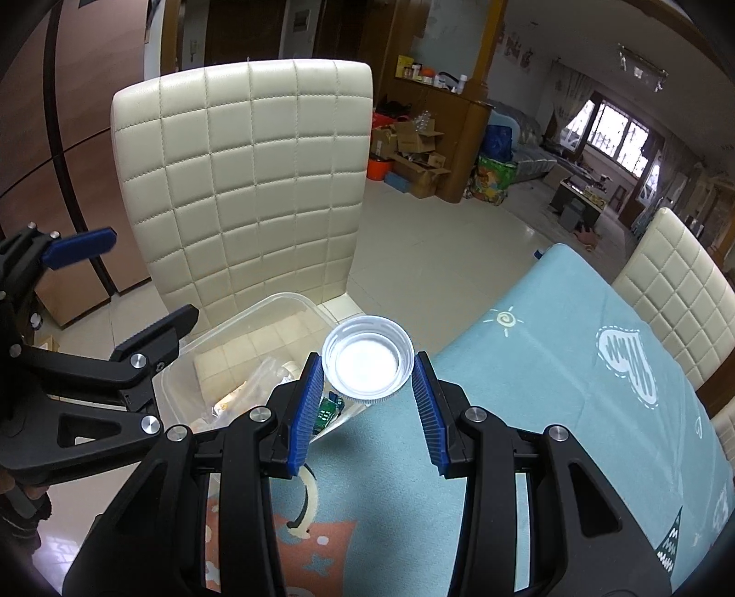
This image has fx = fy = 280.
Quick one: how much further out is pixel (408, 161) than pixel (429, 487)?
Approximately 1.812 m
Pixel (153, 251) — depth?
Approximately 0.311 m
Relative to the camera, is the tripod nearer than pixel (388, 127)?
Can't see any tripod
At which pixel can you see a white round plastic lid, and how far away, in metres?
(366, 364), 0.129 m
